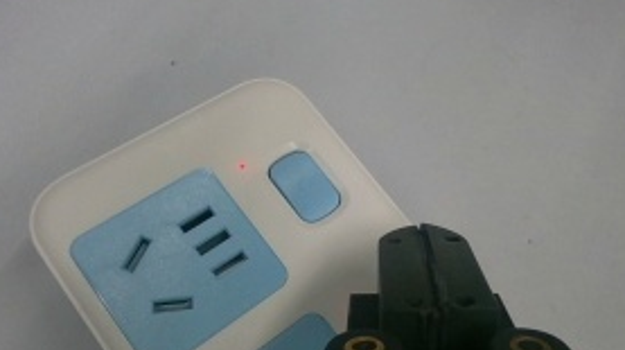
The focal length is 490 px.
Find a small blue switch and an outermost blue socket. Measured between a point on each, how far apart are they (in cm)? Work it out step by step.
Small blue switch: pixel (303, 184), depth ≈ 11.8 cm
Outermost blue socket: pixel (177, 260), depth ≈ 10.6 cm
Offset in the image plane ≈ 3.1 cm
Depth offset = 11.8 − 10.6 = 1.2 cm
Straight-line distance = √(offset in the image plane² + depth offset²) = √(3.1² + 1.2²) = 3.3 cm
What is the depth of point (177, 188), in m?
0.11
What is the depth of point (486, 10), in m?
0.19
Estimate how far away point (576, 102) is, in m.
0.18
